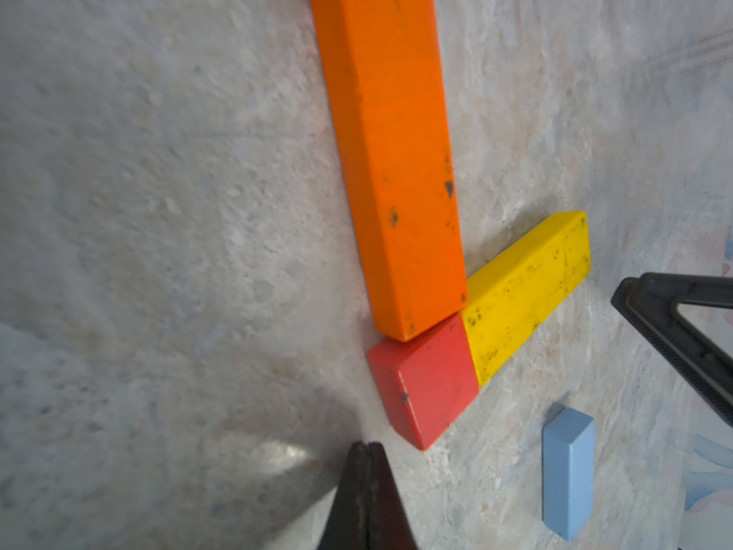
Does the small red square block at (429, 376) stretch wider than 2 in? no
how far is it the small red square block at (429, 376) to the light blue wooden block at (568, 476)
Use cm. My estimate is 13.3 cm.
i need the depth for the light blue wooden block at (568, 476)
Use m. Around 0.163 m.
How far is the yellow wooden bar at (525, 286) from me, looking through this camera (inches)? Looks like 4.6 in.
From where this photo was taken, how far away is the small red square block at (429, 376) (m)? About 0.092 m from the camera.
